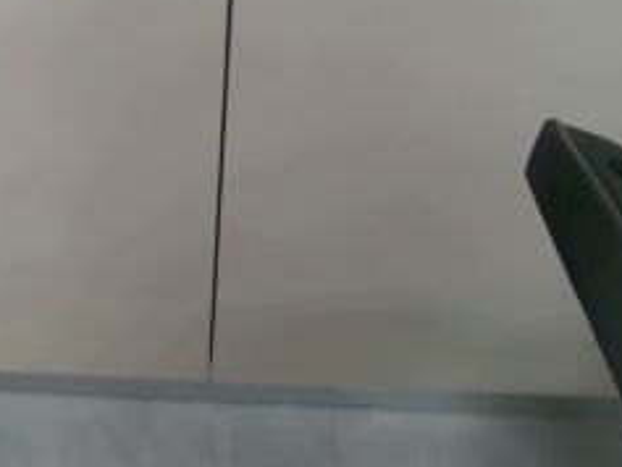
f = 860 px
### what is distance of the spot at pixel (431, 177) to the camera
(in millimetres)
Close to 574 millimetres.

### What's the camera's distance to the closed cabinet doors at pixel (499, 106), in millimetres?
It's 535 millimetres away.

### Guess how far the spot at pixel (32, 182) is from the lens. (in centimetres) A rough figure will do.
About 54 centimetres from the camera.

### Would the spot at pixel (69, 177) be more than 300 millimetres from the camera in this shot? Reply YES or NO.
YES

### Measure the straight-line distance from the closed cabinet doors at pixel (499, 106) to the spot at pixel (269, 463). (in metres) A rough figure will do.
Somewhere around 0.42 metres.

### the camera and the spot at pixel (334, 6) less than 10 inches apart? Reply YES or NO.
NO

